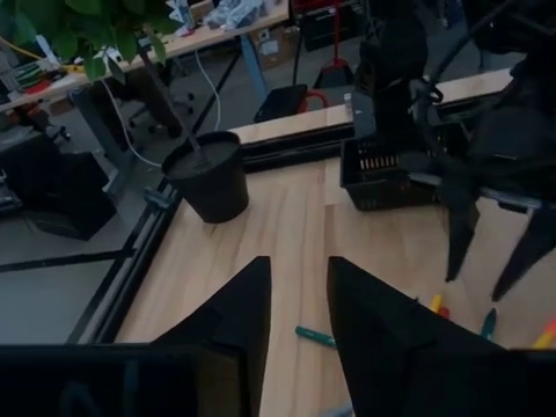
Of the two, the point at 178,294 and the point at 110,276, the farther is the point at 110,276.
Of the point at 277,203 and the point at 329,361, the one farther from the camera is the point at 277,203.
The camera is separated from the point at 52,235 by 96.3 inches.
